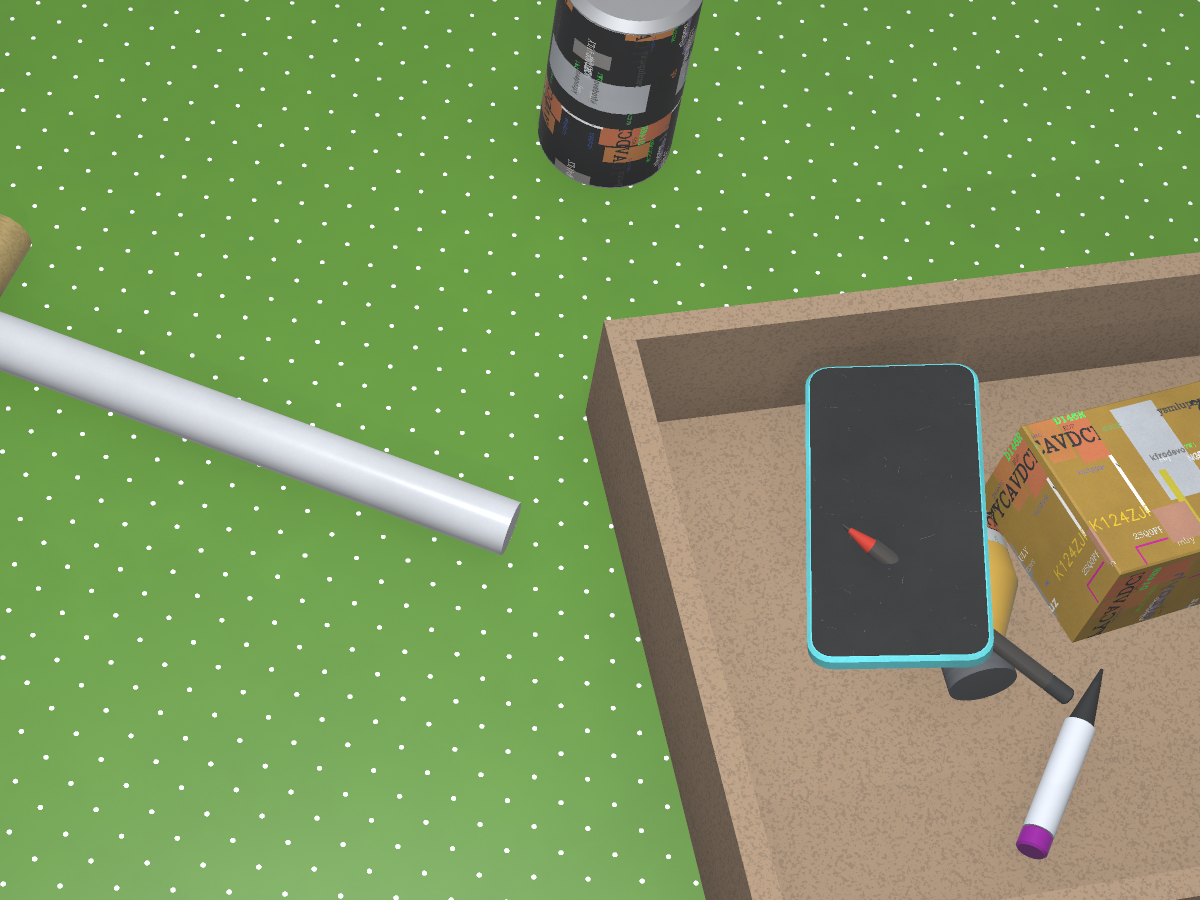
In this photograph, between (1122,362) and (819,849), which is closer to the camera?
(819,849)

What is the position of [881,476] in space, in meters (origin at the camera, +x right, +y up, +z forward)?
(0.120, -0.011, 1.126)

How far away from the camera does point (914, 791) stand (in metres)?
1.124

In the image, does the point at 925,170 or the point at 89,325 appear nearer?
the point at 89,325

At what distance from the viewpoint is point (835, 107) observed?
1.322m

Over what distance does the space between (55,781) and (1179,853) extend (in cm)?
47.5

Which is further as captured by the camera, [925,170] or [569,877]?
[925,170]

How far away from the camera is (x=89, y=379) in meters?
1.162

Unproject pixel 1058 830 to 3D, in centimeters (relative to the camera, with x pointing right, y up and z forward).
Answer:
(19.6, -16.2, 112.2)

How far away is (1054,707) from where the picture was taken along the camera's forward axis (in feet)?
3.783

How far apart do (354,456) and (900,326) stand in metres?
0.251

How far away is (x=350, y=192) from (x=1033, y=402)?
13.38 inches

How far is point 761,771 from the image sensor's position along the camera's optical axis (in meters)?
1.121

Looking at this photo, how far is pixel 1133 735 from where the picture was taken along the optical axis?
115.0 cm

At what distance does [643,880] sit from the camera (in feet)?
3.583

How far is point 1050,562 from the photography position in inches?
43.64

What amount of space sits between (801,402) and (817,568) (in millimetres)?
141

